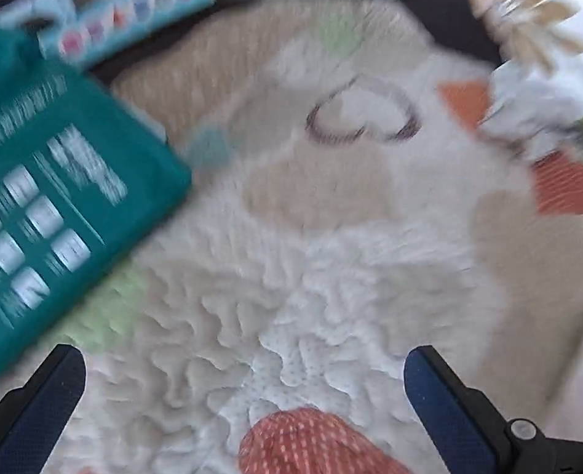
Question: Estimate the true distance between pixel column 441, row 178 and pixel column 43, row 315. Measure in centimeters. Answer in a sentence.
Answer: The distance from pixel column 441, row 178 to pixel column 43, row 315 is 31.0 centimeters.

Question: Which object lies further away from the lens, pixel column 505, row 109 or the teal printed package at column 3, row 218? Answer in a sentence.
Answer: Comparing pixel column 505, row 109 with the teal printed package at column 3, row 218, the object at greater depth is pixel column 505, row 109.

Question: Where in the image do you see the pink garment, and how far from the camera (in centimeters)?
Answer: I can't see the pink garment here.

